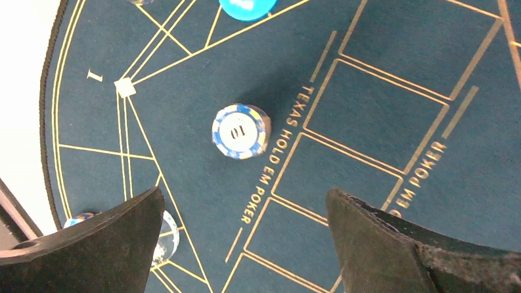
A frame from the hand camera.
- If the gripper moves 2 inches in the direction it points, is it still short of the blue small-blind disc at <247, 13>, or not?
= yes
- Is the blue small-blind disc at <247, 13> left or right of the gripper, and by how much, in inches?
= right by 0.1
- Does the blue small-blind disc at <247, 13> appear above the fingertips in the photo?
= yes
